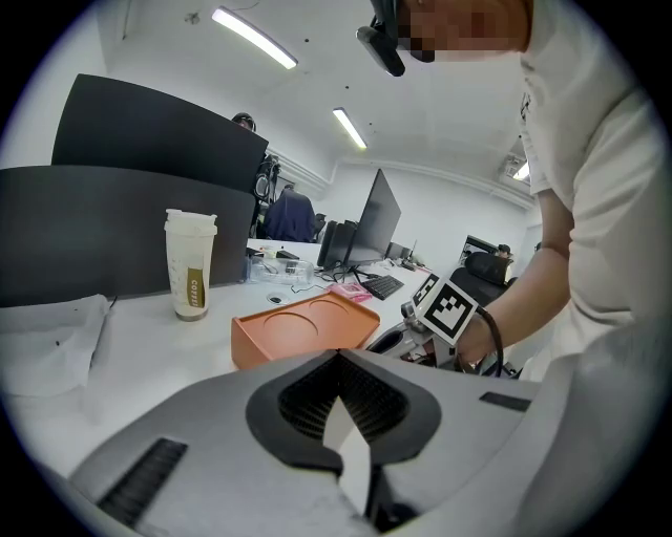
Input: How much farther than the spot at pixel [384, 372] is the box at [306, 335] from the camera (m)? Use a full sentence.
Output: The extra depth of the box at [306, 335] over the spot at pixel [384, 372] is 0.16 m.
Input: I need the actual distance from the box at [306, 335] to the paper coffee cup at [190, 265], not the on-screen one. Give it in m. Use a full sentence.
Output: The real-world distance between the box at [306, 335] and the paper coffee cup at [190, 265] is approximately 0.21 m.
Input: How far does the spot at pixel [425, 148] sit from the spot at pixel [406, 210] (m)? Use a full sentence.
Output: The spot at pixel [406, 210] and the spot at pixel [425, 148] sit about 1.55 m from each other.
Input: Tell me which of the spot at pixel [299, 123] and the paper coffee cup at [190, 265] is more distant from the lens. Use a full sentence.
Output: Depth comparison of the spot at pixel [299, 123] and the paper coffee cup at [190, 265]: the farther is the spot at pixel [299, 123].
